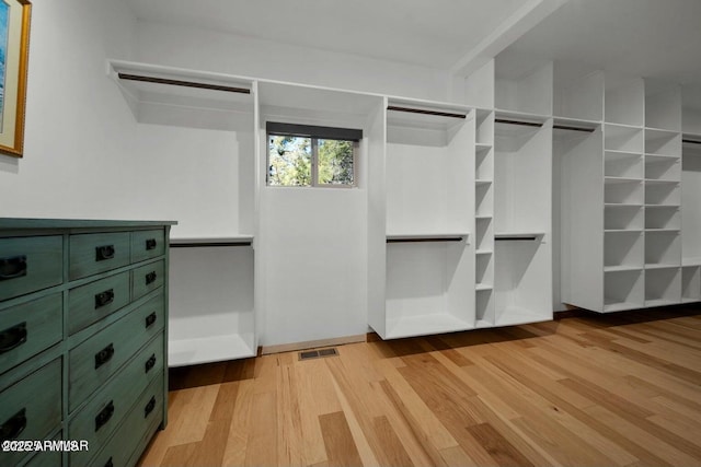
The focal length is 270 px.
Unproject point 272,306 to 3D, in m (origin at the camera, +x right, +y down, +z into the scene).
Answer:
(-0.63, 0.59, 2.17)

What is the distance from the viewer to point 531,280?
2.56 meters

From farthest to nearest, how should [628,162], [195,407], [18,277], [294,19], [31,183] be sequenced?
[628,162]
[294,19]
[195,407]
[31,183]
[18,277]

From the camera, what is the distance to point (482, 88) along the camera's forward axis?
2.35 m

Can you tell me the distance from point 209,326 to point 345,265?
1.16 meters

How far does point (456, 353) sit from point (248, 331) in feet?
5.52

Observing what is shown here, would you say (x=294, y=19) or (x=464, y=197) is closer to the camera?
(x=294, y=19)

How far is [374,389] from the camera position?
171 cm

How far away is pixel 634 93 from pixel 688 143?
1253 mm

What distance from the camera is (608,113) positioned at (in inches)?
119

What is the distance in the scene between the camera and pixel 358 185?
2.40m

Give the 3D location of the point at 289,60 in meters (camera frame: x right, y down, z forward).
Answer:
(-0.50, -1.43, 2.21)

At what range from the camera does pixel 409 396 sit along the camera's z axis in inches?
64.4

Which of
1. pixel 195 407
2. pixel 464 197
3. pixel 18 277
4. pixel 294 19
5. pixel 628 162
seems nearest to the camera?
pixel 18 277

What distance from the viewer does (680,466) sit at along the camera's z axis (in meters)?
1.15

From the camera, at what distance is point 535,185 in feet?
8.27

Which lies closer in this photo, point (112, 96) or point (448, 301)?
point (112, 96)

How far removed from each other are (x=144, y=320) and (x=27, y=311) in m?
0.58

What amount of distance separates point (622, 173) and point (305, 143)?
343cm

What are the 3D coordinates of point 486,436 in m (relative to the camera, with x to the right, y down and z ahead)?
(0.67, 1.00, 1.31)

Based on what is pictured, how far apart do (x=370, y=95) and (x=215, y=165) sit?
1.29 metres

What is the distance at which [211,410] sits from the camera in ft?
5.01

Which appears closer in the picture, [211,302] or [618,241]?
[211,302]
